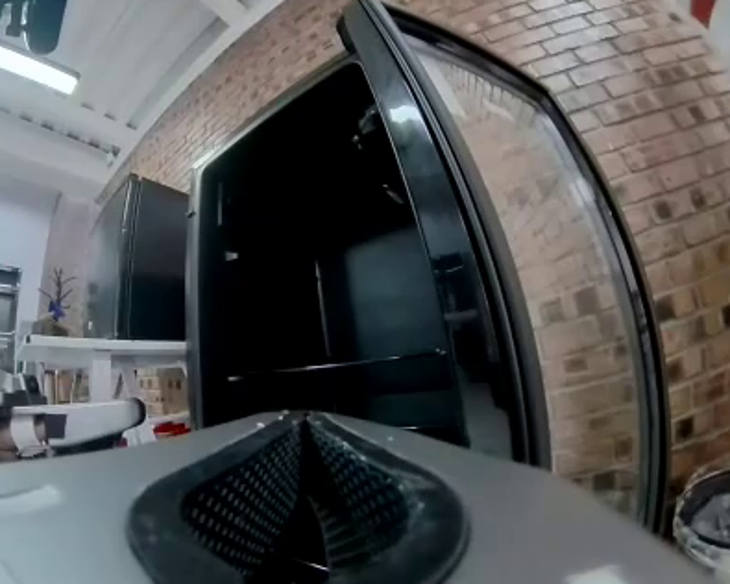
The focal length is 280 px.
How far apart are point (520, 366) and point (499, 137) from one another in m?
0.288

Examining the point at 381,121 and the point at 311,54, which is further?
the point at 311,54

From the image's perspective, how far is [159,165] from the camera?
4.162 feet

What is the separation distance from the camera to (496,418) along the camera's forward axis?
14.0 centimetres

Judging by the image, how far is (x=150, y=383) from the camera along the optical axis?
1090mm

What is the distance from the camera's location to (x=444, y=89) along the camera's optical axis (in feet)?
0.844

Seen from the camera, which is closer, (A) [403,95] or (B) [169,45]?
(A) [403,95]

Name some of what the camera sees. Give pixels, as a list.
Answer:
- dark shelf (335, 366)

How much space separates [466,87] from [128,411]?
47.8 cm

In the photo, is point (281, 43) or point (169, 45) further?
point (169, 45)

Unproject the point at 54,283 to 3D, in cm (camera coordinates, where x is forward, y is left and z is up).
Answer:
(165.0, 290.7, 4.2)

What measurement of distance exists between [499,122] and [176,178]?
1449 mm

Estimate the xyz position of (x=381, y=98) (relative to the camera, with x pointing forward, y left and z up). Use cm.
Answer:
(20.8, -2.0, 16.2)

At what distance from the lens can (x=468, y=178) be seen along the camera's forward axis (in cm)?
15.6

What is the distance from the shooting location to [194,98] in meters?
1.196

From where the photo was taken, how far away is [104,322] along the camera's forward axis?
0.506 meters

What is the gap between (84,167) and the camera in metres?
1.642

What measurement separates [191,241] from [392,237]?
15.07 inches
